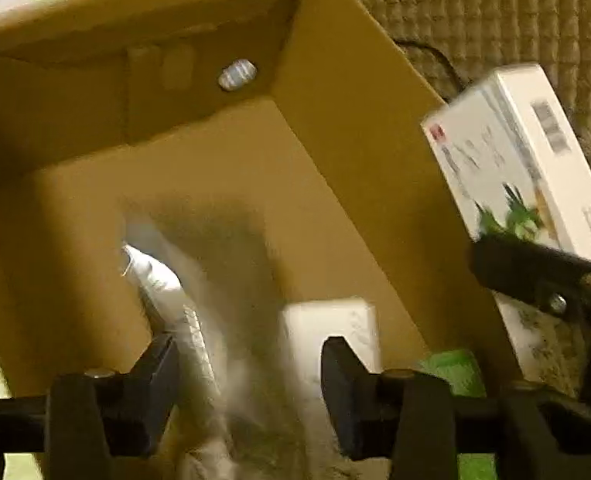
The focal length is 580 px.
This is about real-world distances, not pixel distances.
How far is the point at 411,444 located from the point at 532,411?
0.95 inches

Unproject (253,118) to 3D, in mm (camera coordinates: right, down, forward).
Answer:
(-28, -83, 387)

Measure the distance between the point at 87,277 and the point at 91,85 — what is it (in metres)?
0.108

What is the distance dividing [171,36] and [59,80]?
0.208 ft

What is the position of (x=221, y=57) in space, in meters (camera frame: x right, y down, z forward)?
(-0.043, -0.109, 0.330)

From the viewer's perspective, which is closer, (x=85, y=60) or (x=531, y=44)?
(x=85, y=60)

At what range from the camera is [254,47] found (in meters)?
0.337

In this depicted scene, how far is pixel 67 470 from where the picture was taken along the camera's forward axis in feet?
0.225

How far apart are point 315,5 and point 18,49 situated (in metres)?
0.162

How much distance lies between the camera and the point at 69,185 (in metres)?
0.333

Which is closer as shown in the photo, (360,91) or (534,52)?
(360,91)

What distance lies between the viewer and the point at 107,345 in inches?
11.79

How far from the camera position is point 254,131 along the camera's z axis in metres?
0.384

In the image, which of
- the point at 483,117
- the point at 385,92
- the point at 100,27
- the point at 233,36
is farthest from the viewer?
the point at 233,36

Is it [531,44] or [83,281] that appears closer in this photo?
[83,281]

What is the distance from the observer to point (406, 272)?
1.098ft

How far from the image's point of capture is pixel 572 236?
0.157m

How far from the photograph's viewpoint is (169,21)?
27.6 cm

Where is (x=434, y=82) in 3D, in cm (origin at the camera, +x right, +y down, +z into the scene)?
(20.1, -22.3, 78.9)

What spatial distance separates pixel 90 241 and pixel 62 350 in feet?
0.222

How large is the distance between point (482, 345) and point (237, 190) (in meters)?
0.177

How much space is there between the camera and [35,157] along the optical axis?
31.9 centimetres

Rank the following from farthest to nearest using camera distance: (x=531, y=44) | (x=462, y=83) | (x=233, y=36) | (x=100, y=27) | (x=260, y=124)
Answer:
(x=462, y=83) → (x=531, y=44) → (x=260, y=124) → (x=233, y=36) → (x=100, y=27)
